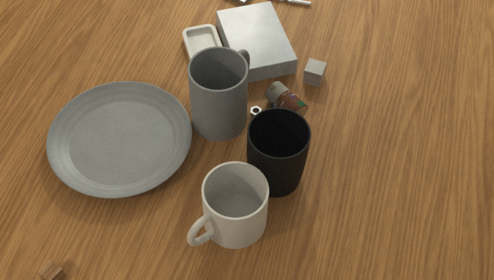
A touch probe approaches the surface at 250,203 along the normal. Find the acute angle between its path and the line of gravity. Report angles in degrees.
0
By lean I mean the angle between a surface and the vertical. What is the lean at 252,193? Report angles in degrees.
0
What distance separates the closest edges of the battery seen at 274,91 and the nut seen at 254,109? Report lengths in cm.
2
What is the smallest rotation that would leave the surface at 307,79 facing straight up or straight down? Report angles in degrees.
90
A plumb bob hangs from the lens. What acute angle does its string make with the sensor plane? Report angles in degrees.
55
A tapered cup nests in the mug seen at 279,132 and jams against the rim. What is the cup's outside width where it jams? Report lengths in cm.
8
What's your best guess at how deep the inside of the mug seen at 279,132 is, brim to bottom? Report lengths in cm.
10
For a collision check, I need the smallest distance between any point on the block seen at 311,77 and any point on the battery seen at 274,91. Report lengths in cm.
4
